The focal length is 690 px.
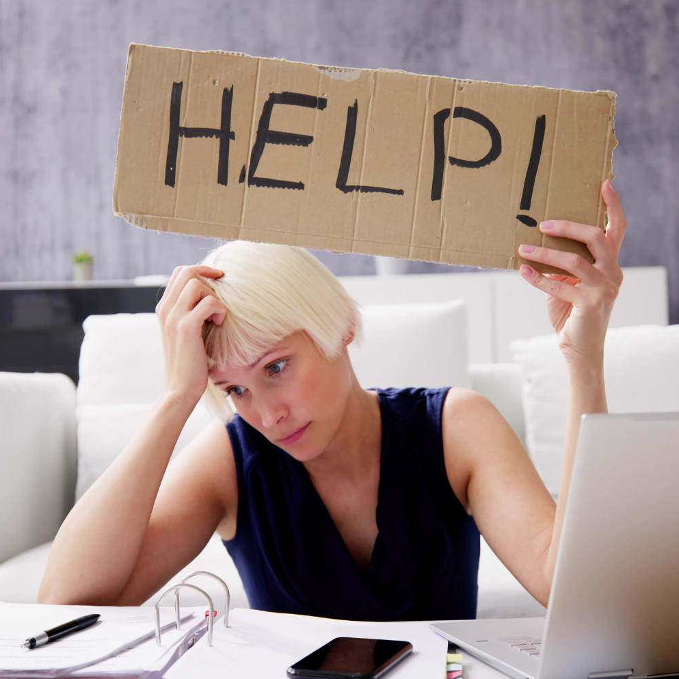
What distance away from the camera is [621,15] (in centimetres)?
313

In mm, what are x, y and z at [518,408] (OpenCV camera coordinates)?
(510, 197, 1973)

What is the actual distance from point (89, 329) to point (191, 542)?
3.82 ft

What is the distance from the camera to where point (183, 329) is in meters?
0.91

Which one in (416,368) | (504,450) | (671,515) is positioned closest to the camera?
(671,515)

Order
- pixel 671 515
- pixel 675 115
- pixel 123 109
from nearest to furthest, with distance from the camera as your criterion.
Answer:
pixel 671 515 < pixel 123 109 < pixel 675 115

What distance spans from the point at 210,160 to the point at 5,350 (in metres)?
2.33

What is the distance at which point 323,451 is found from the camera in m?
1.06

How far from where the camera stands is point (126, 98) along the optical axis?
2.01 ft

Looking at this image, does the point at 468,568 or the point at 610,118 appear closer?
the point at 610,118

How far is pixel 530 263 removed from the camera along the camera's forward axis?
2.13ft

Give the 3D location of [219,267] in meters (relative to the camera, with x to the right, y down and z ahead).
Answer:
(-0.17, -0.10, 0.99)

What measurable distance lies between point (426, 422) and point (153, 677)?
62 cm

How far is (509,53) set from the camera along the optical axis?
3197 mm

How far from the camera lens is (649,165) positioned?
3132 millimetres

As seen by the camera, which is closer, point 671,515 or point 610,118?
point 671,515

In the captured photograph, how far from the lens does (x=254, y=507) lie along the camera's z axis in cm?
106

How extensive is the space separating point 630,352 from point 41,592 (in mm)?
1482

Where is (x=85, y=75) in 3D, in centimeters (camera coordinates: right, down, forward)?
(-122, -127, 336)

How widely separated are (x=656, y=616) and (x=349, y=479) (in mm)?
621

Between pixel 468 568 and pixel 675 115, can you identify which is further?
pixel 675 115

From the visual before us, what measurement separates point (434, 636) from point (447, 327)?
1.33 meters

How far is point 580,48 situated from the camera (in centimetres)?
316
